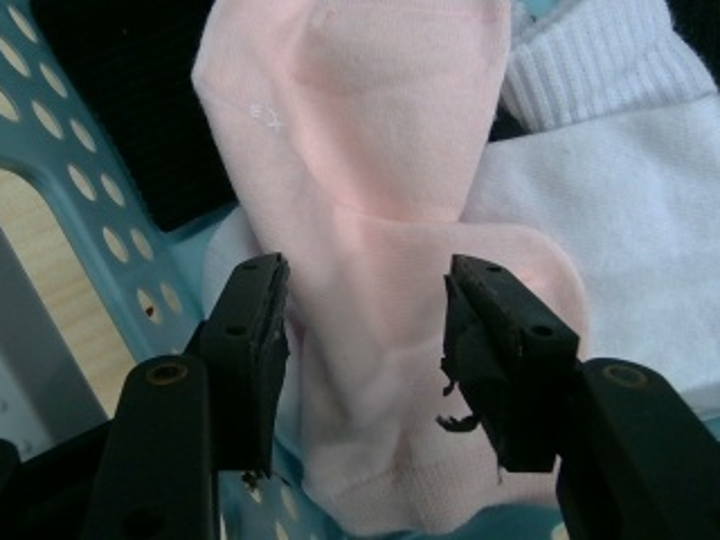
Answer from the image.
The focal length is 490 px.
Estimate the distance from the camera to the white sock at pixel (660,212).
Seen from the camera, the white sock at pixel (660,212) lies at a depth of 11.7 cm.
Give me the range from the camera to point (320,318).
Relative to the camera, point (320,318) sits at a depth of 11.2 cm.
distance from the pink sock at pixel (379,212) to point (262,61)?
Going straight from the pink sock at pixel (379,212) to point (262,61) covers 4.6 cm.
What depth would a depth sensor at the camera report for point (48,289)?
The distance between the camera and point (48,289) comes out to 13.7 cm.
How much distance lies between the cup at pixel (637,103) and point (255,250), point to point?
I can't tell, because I don't see any cup.
